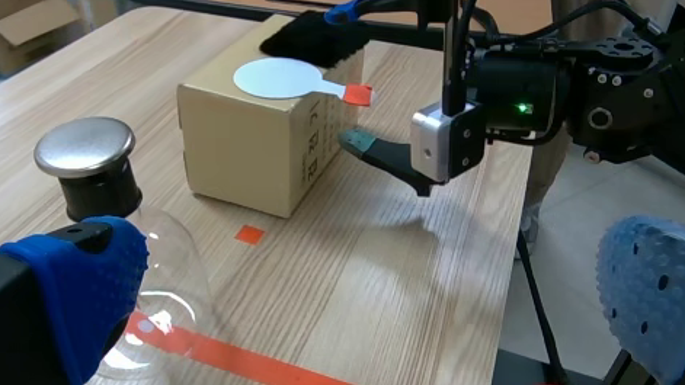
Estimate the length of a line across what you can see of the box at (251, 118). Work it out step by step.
True span ≈ 13.2 cm
Edges: (209, 63), (306, 191)
Span in the image = sqrt((306 - 209)^2 + (191 - 63)^2) = 161 px
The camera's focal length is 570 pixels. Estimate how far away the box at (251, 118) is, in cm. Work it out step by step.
Distance from the camera = focal length * true span / span in the image = 570 * 13.2 / 161 = 46.7 cm
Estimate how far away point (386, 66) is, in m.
0.71
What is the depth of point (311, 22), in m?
0.52
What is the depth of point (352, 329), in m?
0.40
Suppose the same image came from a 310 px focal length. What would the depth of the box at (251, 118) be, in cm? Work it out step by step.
Distance from the camera = focal length * true span / span in the image = 310 * 13.2 / 161 = 25.4 cm
